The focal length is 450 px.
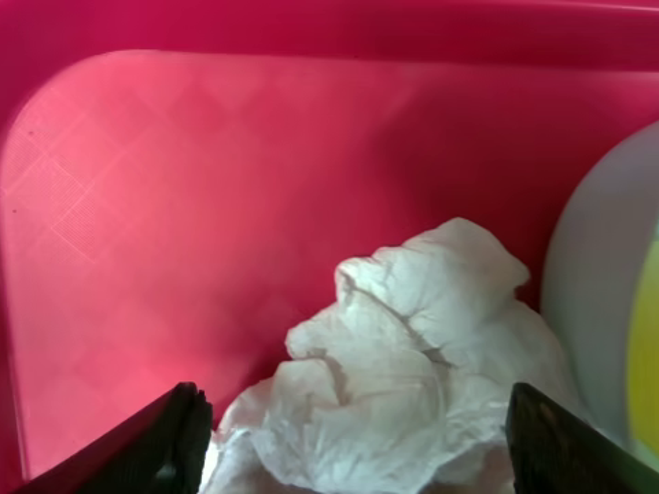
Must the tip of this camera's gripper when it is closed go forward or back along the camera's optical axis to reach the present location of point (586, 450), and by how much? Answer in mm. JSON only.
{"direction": "back", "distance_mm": 33}

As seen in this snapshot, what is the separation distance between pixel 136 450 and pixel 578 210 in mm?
108

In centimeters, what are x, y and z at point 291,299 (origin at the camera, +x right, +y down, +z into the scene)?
(-1.0, 1.4, 12.1)

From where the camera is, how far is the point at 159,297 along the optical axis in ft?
0.39

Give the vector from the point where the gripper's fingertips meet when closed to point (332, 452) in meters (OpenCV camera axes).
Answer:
(-0.005, 0.012, 0.005)

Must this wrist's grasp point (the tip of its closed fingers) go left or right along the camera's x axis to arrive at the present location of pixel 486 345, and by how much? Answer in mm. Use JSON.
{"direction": "right", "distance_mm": 34}

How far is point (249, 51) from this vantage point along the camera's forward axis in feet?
0.36

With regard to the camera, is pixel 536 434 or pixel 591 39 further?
pixel 591 39

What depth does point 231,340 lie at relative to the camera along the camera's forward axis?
0.12 m

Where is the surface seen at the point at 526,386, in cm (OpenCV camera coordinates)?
(4.0, 2.8, 8.6)

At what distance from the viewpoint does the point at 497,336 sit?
10.8cm

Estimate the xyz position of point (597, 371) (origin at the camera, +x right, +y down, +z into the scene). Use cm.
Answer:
(5.6, 2.6, 8.9)

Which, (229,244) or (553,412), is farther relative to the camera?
(229,244)

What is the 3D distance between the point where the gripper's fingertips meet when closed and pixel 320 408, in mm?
11

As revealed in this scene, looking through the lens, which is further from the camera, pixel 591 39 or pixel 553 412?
pixel 591 39

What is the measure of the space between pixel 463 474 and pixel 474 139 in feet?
0.29

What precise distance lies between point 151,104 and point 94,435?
0.09 m

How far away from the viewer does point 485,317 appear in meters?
0.11

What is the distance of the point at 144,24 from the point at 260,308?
0.238 ft

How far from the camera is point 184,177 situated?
114mm

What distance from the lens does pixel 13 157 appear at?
109 mm

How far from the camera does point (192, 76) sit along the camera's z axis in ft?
0.36

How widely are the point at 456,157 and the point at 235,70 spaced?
0.06 m

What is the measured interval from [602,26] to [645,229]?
0.210ft

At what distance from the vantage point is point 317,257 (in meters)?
0.12
